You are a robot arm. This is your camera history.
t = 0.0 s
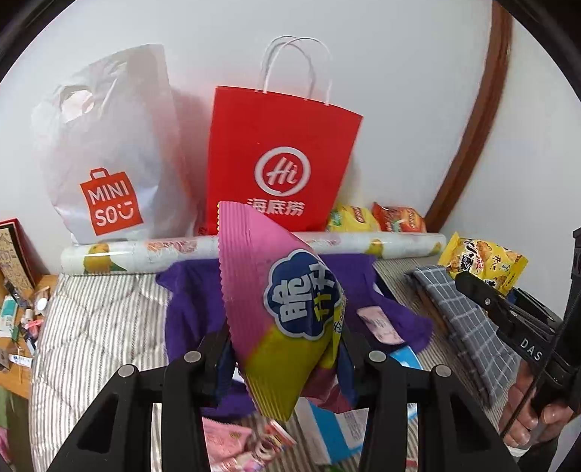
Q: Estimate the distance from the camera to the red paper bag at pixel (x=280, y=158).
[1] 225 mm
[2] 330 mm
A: [2]
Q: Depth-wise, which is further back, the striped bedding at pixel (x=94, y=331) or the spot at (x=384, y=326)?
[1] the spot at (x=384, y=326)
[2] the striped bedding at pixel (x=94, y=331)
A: [1]
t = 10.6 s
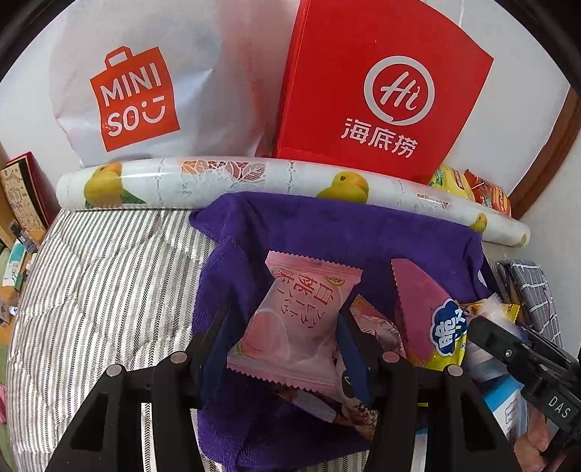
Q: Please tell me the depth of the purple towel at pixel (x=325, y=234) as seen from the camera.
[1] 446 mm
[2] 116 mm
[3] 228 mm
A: [3]
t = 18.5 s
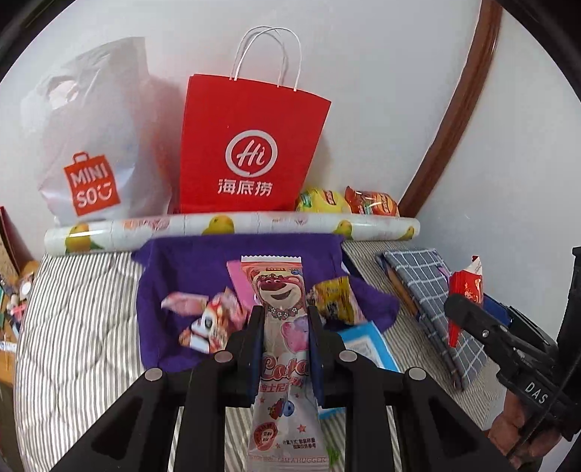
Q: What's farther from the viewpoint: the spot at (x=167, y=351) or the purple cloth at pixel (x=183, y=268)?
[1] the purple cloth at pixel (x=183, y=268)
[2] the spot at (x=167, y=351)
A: [1]
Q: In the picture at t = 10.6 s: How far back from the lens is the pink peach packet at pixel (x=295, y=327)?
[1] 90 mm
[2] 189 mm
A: [1]
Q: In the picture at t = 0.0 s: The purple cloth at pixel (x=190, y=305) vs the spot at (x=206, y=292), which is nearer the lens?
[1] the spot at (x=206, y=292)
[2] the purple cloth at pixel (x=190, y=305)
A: [2]
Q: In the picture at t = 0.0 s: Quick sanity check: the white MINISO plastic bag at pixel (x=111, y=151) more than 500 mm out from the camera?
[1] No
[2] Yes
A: [1]
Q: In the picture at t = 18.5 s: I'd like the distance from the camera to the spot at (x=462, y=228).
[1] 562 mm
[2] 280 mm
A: [1]
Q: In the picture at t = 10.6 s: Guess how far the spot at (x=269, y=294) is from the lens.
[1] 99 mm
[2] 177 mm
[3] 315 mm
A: [1]
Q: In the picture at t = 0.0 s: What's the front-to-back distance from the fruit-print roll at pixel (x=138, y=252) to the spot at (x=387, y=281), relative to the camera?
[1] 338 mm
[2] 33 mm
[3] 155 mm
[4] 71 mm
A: [3]
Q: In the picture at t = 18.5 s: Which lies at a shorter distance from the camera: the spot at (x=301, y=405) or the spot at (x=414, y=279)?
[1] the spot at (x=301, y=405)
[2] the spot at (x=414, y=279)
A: [1]
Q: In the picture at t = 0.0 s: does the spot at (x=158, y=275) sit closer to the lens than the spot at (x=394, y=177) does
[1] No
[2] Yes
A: [2]
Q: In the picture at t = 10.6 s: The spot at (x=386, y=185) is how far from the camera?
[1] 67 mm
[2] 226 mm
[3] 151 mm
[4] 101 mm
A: [2]
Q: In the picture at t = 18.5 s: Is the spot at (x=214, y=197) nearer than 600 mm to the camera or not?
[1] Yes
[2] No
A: [1]
